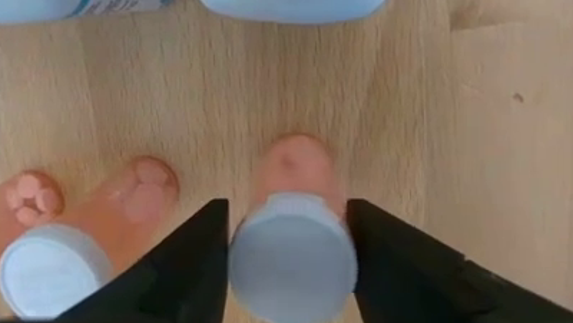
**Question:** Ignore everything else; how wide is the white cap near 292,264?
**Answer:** roughly 26 millimeters

